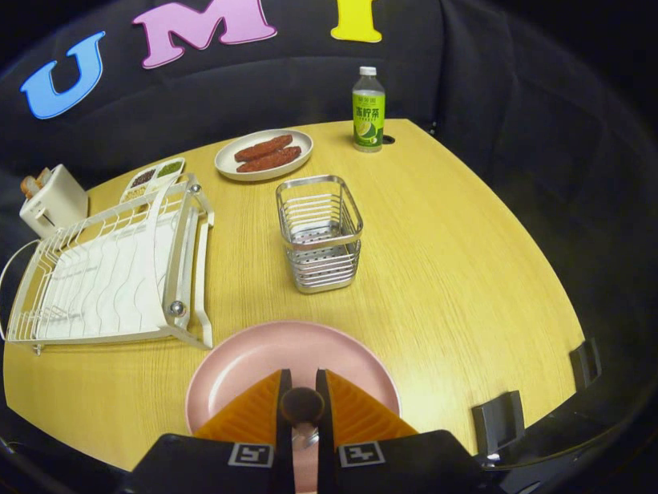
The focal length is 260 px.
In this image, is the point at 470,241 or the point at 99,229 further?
the point at 99,229

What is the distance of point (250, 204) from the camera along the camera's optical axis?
0.400 m

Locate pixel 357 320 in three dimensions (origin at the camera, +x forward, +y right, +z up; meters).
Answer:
(0.266, 0.031, -0.088)

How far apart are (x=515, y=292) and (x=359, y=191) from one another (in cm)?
29.0

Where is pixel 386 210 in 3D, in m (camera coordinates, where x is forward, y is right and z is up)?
(0.383, 0.086, 0.063)

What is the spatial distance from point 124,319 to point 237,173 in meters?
0.317

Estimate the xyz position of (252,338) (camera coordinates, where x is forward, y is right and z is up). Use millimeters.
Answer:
(237, -75, -103)

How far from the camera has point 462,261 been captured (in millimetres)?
313

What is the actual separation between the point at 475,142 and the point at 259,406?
970 millimetres

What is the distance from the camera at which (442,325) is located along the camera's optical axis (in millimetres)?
254

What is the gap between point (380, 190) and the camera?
414 mm

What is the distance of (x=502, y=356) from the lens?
0.713ft

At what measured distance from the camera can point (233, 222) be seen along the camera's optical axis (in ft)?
1.233

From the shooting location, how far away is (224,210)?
1.298ft

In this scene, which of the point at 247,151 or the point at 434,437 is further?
the point at 247,151

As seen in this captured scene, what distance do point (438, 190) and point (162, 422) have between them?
0.547 m

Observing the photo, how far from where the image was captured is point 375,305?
0.277m

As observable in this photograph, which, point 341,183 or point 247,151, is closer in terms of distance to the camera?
point 341,183

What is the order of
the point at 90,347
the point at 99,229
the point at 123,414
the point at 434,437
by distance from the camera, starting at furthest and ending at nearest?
the point at 99,229
the point at 90,347
the point at 123,414
the point at 434,437

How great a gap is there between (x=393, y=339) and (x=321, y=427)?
181 mm

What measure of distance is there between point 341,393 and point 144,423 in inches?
10.34

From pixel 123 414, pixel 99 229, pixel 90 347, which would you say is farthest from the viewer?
pixel 99 229

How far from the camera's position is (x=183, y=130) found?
57.5 cm
